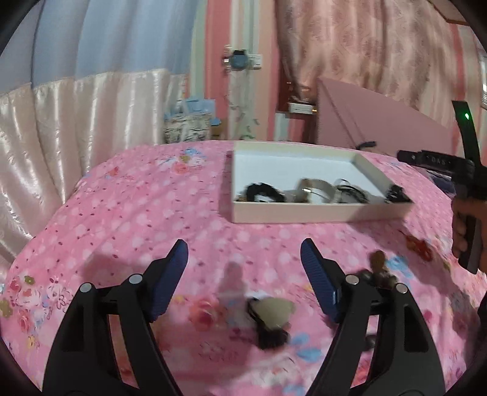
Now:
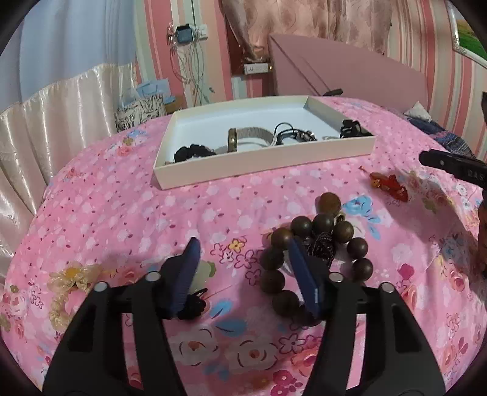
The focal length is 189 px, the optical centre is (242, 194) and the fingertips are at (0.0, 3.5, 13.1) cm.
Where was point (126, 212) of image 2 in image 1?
[194, 237]
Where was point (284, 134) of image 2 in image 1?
[342, 189]
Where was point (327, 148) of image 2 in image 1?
[378, 210]
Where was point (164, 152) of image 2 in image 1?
[234, 184]
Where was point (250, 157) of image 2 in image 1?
[319, 210]
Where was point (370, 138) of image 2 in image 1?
[409, 204]
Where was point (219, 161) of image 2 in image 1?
[293, 208]
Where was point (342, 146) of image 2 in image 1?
[389, 209]
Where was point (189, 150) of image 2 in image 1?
[258, 187]
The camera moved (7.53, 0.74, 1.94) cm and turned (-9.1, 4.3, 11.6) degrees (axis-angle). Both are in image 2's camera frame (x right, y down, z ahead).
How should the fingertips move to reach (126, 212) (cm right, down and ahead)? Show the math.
Same point in image 1: (194, 237)
Lens distortion: too large to triangulate
Estimated depth ≈ 19.9 cm
Right of the camera ≈ -14.3 cm
Down from the camera ≈ 2.2 cm
From the fingertips = (right, down, depth) − fingertips = (-14.3, 2.2, 19.9) − (0.0, 3.5, 13.1) = (-14.3, -1.3, 6.8) cm
Between the fingers? no
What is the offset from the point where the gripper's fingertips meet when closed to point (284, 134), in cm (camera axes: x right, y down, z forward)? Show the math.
Same point in image 1: (342, 189)
Lens distortion: too large to triangulate
Estimated depth ≈ 29.8 cm
Right of the camera ≈ 7.0 cm
Down from the camera ≈ -10.1 cm
From the fingertips = (right, down, depth) − fingertips = (7.0, -10.1, 29.8) − (0.0, 3.5, 13.1) = (7.0, -13.6, 16.7) cm
Between the fingers? no
